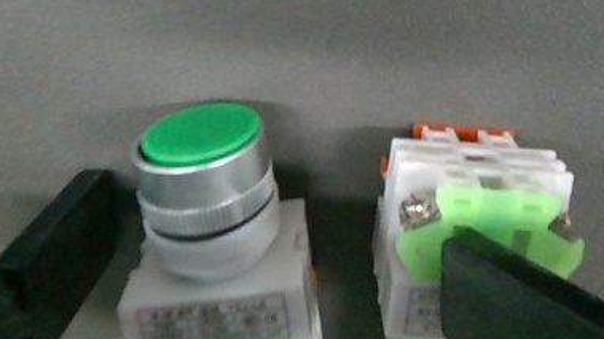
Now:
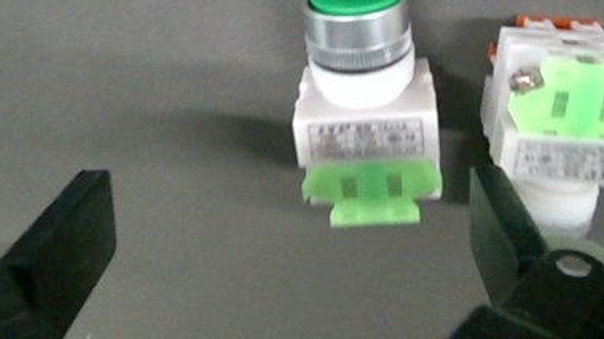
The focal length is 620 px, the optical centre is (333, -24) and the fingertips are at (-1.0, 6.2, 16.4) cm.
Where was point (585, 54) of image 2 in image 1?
[491, 176]
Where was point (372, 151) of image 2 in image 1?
out of view
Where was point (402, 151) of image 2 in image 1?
[262, 337]
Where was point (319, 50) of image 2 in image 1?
[152, 212]
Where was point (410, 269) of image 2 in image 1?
out of view
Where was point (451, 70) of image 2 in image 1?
[338, 191]
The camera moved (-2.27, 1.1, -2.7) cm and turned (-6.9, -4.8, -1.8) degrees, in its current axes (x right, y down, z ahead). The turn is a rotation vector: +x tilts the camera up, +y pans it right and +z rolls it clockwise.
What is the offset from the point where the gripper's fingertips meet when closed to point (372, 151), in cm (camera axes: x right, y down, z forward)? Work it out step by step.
Same point in image 1: out of view, so can't triangulate
Depth by eye ≈ 15.8 cm
Right of the camera = (x - centre x) × depth / focal length = (372 - 333) × 15.8 / 620 = 1.0 cm
Down from the camera = (y - centre y) × depth / focal length = (151 - (-24)) × 15.8 / 620 = 4.5 cm
From the fingertips = (right, down, depth) - fingertips = (1.0, 4.5, 15.8) - (-1.0, 6.2, 16.4) = (2.0, -1.7, -0.6) cm
If I closed now, would that point be between the fingertips? maybe
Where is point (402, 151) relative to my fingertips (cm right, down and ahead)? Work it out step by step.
Same point in image 1: (262, 337)
Lens distortion: small
With the camera's turn undone = (262, 337) rotated by (6.9, 4.8, 1.8) degrees = (307, 240)
Disparity in x = 307 - 402 = -95 px
Pixels from centre = 307 - 333 = -26 px
Depth = (focal length × move right - pixels from centre × move ahead) / disparity = (620 × (-2.27) - (-26) × (-2.7)) / (-95) = (-1407.4 - 70.2) / (-95) = -1477.6 / (-95) = 15.6 cm
Right of the camera = (x - centre x) × depth / focal length = (402 - 333) × 15.6 / 620 = 1.7 cm
Down from the camera = (y - centre y) × depth / focal length = (151 - (-24)) × 15.6 / 620 = 4.4 cm
From the fingertips = (right, down, depth) - fingertips = (1.7, 4.4, 15.6) - (-1.0, 6.2, 16.4) = (2.7, -1.8, -0.8) cm
If I closed now, would that point be between the fingertips? maybe
